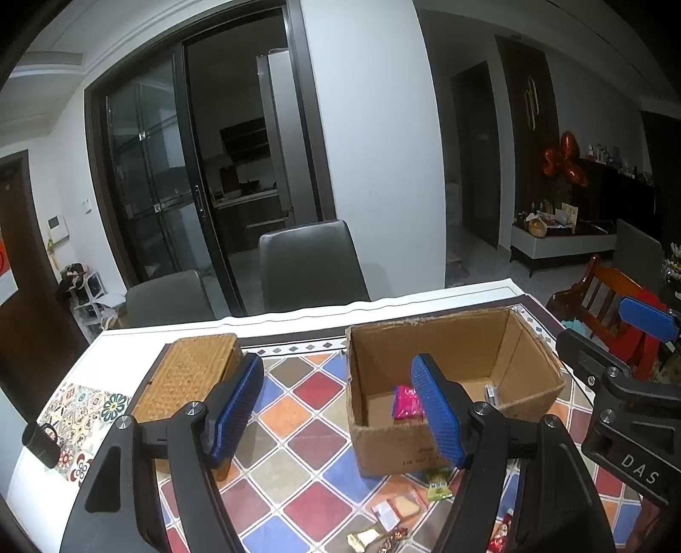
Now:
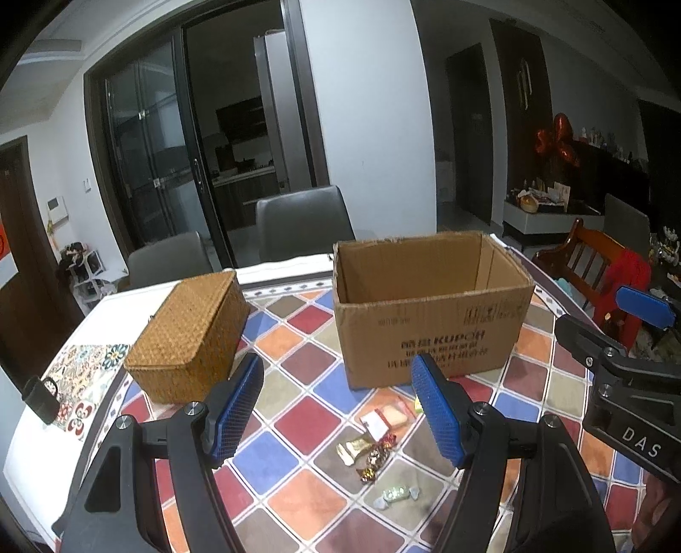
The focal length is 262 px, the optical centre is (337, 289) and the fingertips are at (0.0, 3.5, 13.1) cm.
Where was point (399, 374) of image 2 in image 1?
[413, 466]
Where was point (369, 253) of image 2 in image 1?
[385, 337]
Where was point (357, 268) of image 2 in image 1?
[372, 352]
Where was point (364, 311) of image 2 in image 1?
[382, 432]
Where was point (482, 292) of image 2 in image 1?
[509, 404]
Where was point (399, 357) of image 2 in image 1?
[415, 458]
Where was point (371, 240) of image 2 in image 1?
[389, 322]
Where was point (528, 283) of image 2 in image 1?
[560, 383]
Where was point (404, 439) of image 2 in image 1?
[415, 527]
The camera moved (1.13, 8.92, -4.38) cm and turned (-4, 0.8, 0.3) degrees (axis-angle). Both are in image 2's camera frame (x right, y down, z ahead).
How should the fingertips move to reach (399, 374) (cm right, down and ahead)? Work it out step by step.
Match in image 1: (413, 466)
Lens distortion: too large to triangulate
Depth by eye ~ 31.5 cm
Right of the camera ~ 7.9 cm
Down from the camera ~ 10.9 cm
Offset = (right, down, depth) - fingertips = (7.9, 10.9, 31.5) - (0.0, 3.5, 13.1) = (7.9, 7.4, 18.4) cm
If I closed now, would that point be between the fingertips? no
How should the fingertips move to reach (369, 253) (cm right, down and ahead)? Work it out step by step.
Match in image 1: (385, 337)
Lens distortion: small
Without the rotation = (385, 337) rotated by (4, -0.8, -0.3) degrees = (381, 318)
Disparity in y = 318 - 253 = 65 px
Pixels from centre = 318 - 289 = 29 px
Depth = (focal length * move down - pixels from centre * move ahead) / disparity = (262 * 8.92 - 29 * (-4.38)) / 65 = (2337.04 - (-127.02)) / 65 = 2464.06 / 65 = 37.9 cm
Right of the camera = (x - centre x) * depth / focal length = (369 - 337) * 37.9 / 262 = 4.6 cm
Down from the camera = (y - centre y) * depth / focal length = (253 - 289) * 37.9 / 262 = -5.2 cm
Offset = (right, down, depth) - fingertips = (4.6, -5.2, 37.9) - (0.0, 3.5, 13.1) = (4.6, -8.7, 24.8) cm
If I closed now, would that point be between the fingertips? no
